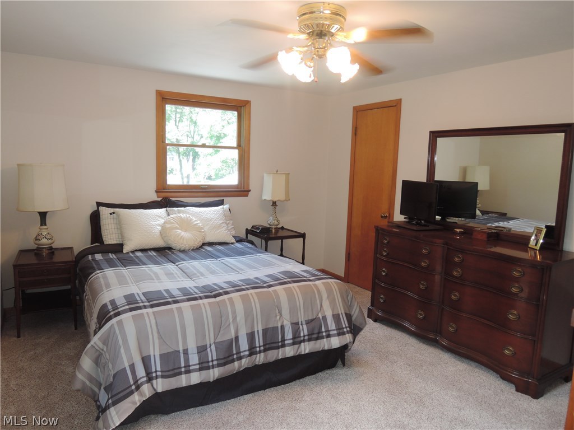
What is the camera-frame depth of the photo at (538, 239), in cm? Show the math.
Edge pixels: (543, 226), (535, 249)
Actual size across the line of sight ≈ 17.6 cm
Apparent size = √((543 - 535)² + (249 - 226)²) = 24 px
Focal length ≈ 400 px
Distance from the camera = focal length · actual size / apparent size = 400 · 17.6 / 24 = 293.3 cm
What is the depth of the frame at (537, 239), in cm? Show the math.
Edge pixels: (543, 226), (535, 249)
Actual size across the line of sight ≈ 17.7 cm
Apparent size = √((543 - 535)² + (249 - 226)²) = 24 px
Distance from the camera = focal length · actual size / apparent size = 400 · 17.7 / 24 = 295.0 cm
